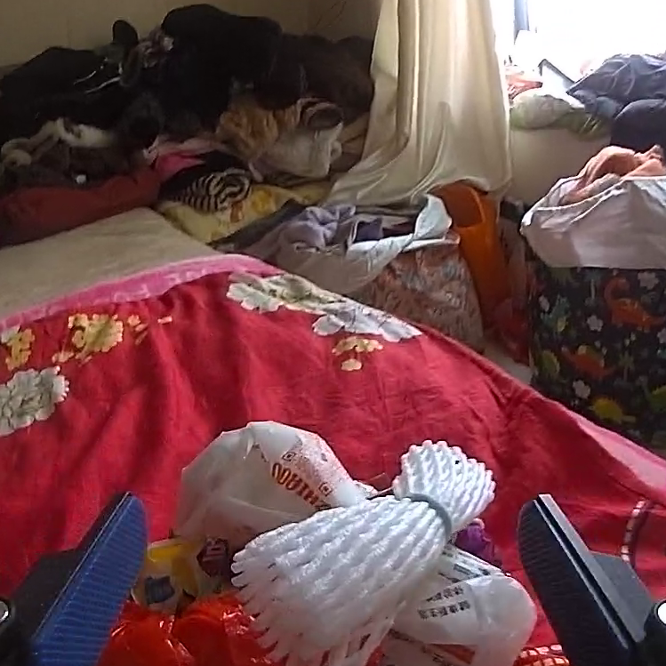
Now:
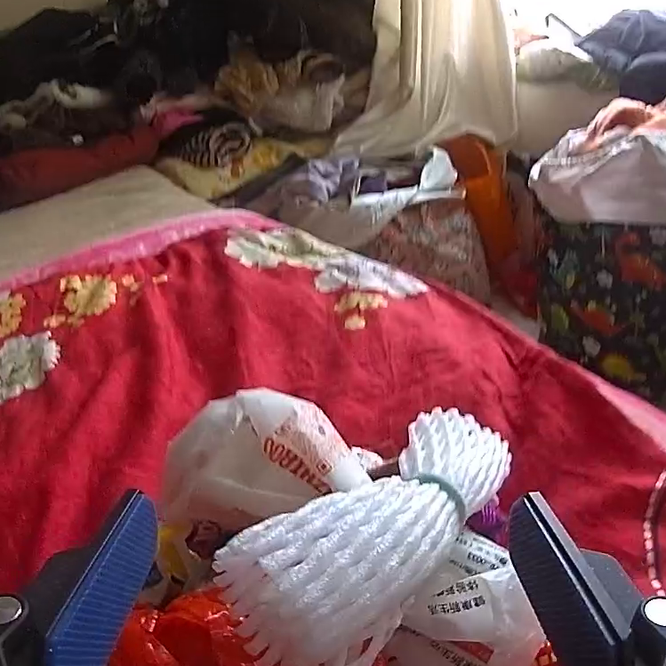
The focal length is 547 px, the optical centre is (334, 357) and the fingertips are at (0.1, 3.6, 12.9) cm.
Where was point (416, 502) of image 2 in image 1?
[408, 516]
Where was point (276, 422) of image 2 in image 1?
[284, 450]
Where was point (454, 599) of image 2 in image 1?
[442, 604]
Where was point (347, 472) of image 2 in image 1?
[346, 494]
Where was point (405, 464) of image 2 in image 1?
[397, 488]
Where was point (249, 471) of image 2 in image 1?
[258, 492]
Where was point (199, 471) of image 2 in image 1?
[213, 493]
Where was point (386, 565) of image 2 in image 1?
[382, 566]
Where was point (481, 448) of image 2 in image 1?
[467, 474]
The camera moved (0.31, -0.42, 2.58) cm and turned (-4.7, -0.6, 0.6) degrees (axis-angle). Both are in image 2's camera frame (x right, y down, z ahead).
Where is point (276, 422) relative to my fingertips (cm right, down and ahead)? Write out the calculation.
In image 1: (284, 450)
Lens distortion: small
Without the rotation = (284, 450) rotated by (4.7, 0.6, -0.6) degrees = (291, 405)
Shift in y = 405 - 422 = -17 px
Pixels from centre = 405 - 357 = 48 px
Depth = (focal length * move down - pixels from centre * move ahead) / shift = (547 * (-0.42) - 48 * 2.58) / (-17) = (-229.74 - 123.84) / (-17) = -353.58 / (-17) = 20.8 cm
Right of the camera = (x - centre x) * depth / focal length = (276 - 334) * 20.8 / 547 = -2.2 cm
Down from the camera = (y - centre y) * depth / focal length = (422 - 357) * 20.8 / 547 = 2.5 cm
Offset = (right, down, depth) - fingertips = (-2.2, 2.5, 20.8) - (0.1, 3.6, 12.9) = (-2.3, -1.1, 7.9) cm
Between the fingers? no
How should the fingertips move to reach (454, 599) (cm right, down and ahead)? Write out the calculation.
In image 1: (442, 604)
Lens distortion: large, but it has little effect on this depth
Without the rotation = (442, 604) rotated by (4.7, 0.6, -0.6) degrees = (447, 551)
Shift in y = 551 - 599 = -48 px
Pixels from centre = 551 - 357 = 194 px
Depth = (focal length * move down - pixels from centre * move ahead) / shift = (547 * (-0.42) - 194 * 2.58) / (-48) = (-229.74 - 500.52) / (-48) = -730.26 / (-48) = 15.2 cm
Right of the camera ~ 3.7 cm
Down from the camera ~ 7.4 cm
Offset = (right, down, depth) - fingertips = (3.7, 7.4, 15.2) - (0.1, 3.6, 12.9) = (3.6, 3.8, 2.3) cm
Between the fingers? no
